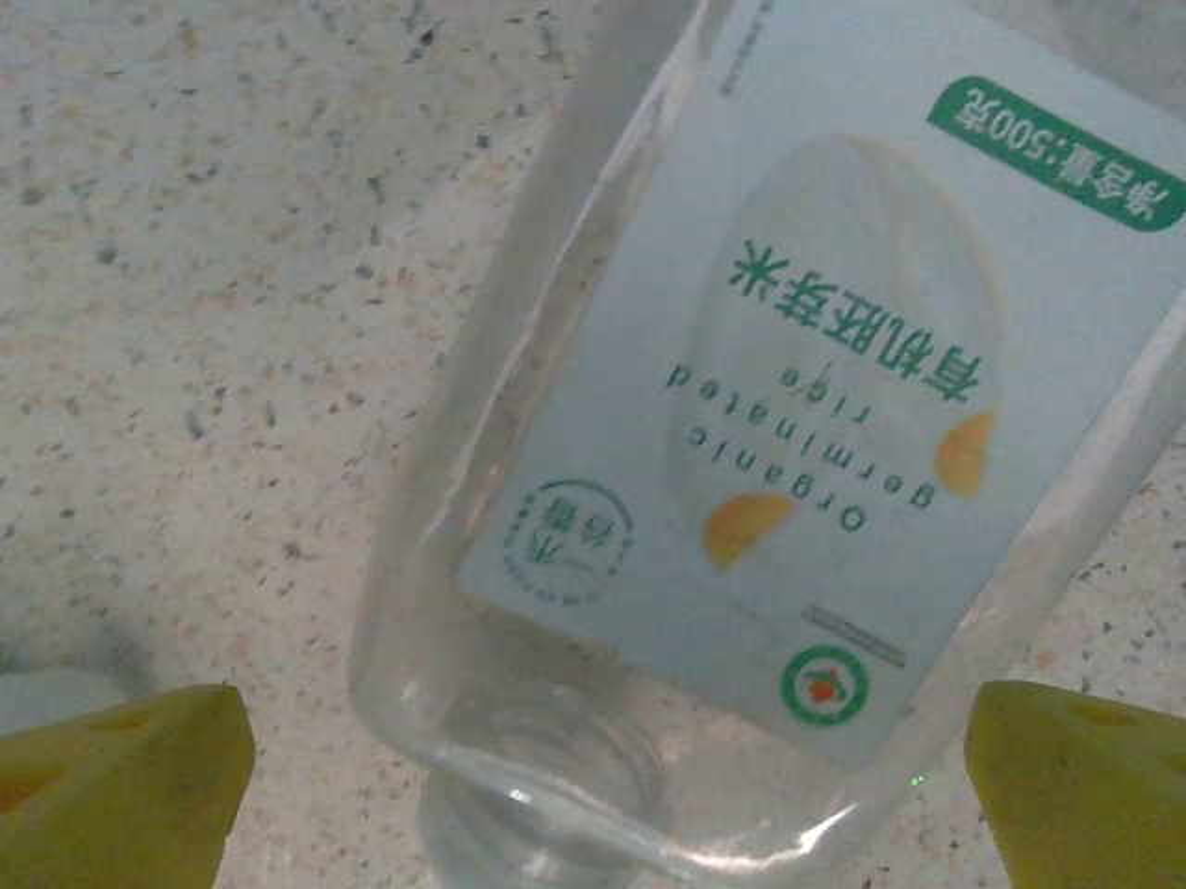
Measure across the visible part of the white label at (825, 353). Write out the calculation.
Real size ≈ 5.9 cm
Endpoints: (617, 252), (1060, 468)
Apparent size = √((1060 - 617)² + (468 - 252)²) = 493 px
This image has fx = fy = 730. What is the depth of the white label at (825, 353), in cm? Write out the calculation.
Depth = focal length · real size / apparent size = 730 · 5.9 / 493 = 8.7 cm
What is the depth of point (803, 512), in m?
0.091
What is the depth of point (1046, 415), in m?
0.086
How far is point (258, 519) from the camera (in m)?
0.148
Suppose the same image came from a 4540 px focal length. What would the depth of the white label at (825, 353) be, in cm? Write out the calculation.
Depth = focal length · real size / apparent size = 4540 · 5.9 / 493 = 54.3 cm
